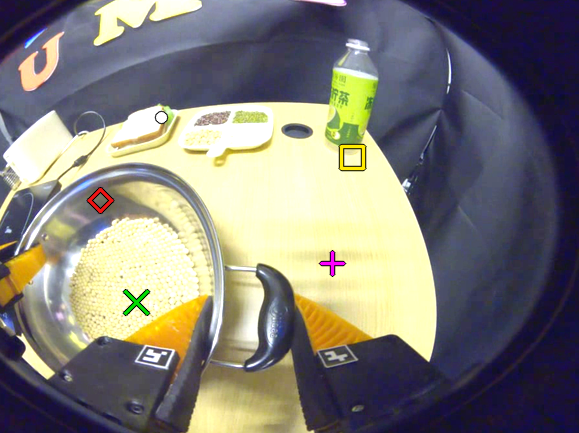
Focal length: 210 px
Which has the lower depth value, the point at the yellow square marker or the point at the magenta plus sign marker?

The point at the magenta plus sign marker

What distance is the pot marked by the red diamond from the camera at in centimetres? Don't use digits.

Eighteen centimetres

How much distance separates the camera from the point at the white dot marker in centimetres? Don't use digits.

Thirty-three centimetres

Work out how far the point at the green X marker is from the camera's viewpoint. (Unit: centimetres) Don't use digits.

Fifteen centimetres

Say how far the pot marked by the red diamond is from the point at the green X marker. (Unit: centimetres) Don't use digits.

Fifteen centimetres

